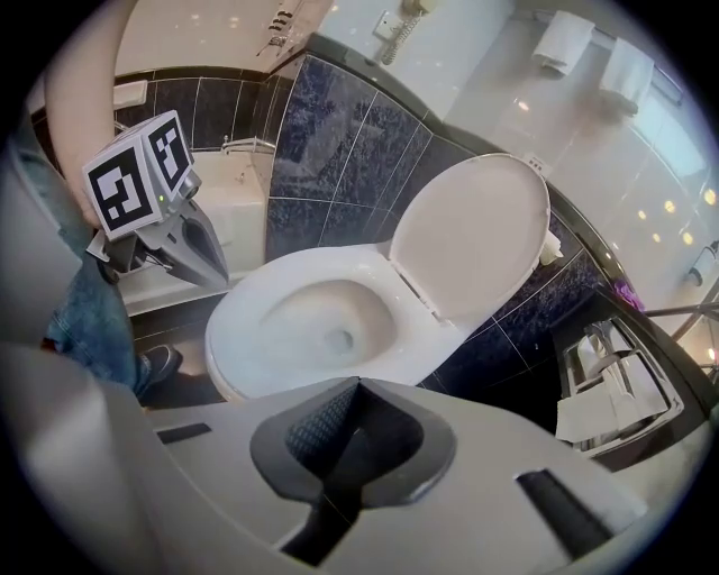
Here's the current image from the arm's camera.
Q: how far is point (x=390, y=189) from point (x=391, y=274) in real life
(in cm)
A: Roughly 47.8 centimeters
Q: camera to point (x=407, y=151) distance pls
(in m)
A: Roughly 0.553 meters
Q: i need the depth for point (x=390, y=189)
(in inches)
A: Roughly 27.1 inches
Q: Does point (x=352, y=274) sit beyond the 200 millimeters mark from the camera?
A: Yes
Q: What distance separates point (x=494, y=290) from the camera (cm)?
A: Roughly 34.0 centimeters
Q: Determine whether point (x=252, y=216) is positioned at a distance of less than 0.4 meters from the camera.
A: No
